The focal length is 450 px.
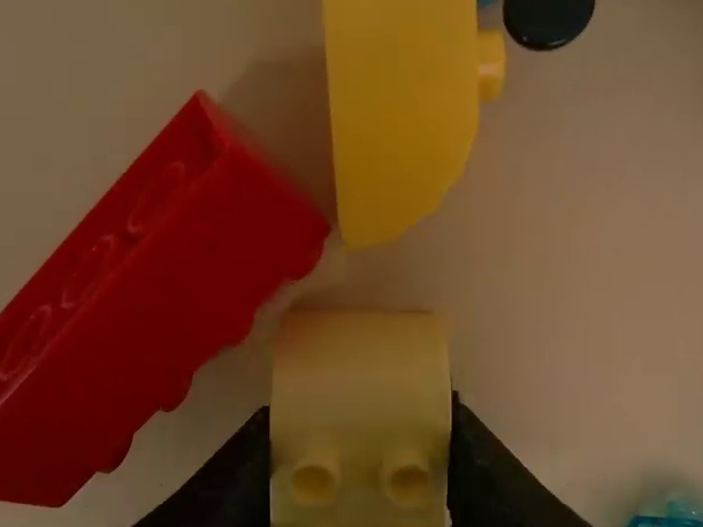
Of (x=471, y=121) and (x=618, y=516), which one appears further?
(x=618, y=516)

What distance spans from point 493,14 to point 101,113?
8.0 centimetres

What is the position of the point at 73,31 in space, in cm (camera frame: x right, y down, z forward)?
(-5.4, -4.5, 8.8)

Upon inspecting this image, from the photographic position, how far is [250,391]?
10.0 centimetres

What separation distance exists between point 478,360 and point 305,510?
0.047m

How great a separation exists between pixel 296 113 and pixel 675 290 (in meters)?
0.089

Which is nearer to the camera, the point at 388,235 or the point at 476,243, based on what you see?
the point at 388,235

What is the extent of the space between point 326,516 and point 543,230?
71 mm

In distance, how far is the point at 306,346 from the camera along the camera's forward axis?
86 millimetres

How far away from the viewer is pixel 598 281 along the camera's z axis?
0.313ft

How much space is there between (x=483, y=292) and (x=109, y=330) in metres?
0.071

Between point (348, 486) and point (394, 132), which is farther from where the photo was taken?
point (348, 486)

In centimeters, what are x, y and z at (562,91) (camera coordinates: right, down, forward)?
(4.2, -3.4, 8.9)

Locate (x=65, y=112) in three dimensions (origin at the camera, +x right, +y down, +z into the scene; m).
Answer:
(-0.057, -0.030, 0.090)

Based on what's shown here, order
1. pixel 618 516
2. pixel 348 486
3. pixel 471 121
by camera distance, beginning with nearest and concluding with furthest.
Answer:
pixel 471 121 → pixel 348 486 → pixel 618 516

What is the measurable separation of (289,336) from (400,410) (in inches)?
1.00

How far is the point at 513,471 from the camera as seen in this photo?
0.065 metres

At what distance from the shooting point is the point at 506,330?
3.83 inches

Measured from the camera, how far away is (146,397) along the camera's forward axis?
0.251ft

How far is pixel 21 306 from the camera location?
0.268ft

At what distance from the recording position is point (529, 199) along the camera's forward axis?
0.093 metres

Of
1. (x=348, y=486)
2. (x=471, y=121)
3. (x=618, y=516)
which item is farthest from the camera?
(x=618, y=516)

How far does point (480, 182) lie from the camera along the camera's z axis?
0.302 feet
